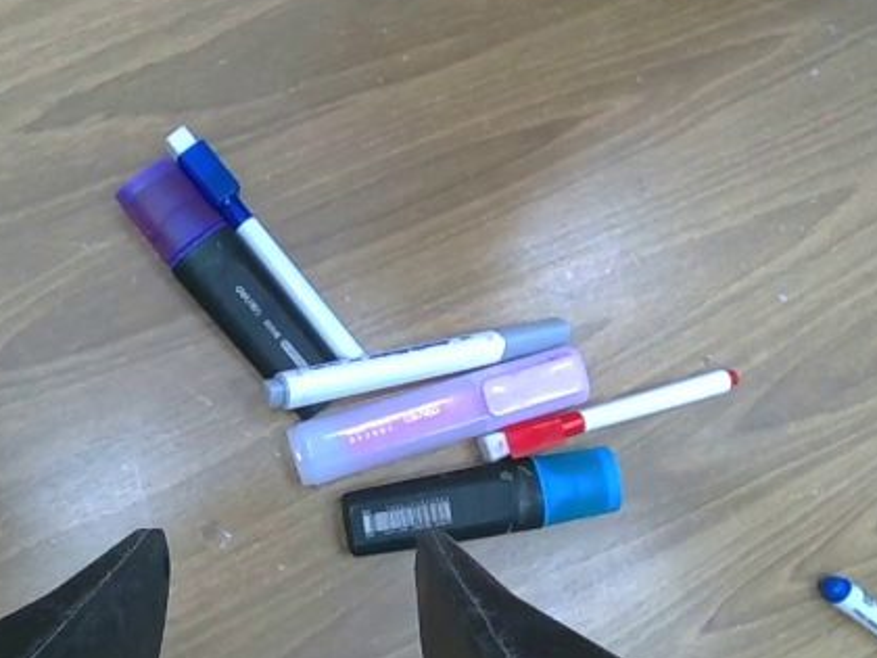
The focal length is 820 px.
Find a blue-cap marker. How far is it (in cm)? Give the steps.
Pixel: (205, 170)
Endpoints: (176, 132), (353, 357)
Size in the image = sqrt((353 - 176)^2 + (357 - 132)^2) = 286 px
Physical size ≈ 10.4 cm
Depth = focal length * physical size / size in the image = 820 * 10.4 / 286 = 29.8 cm
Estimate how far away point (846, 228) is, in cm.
35.2
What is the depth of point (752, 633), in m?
0.333
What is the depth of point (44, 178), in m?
0.301
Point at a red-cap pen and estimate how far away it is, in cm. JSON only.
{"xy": [550, 431], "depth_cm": 31.1}
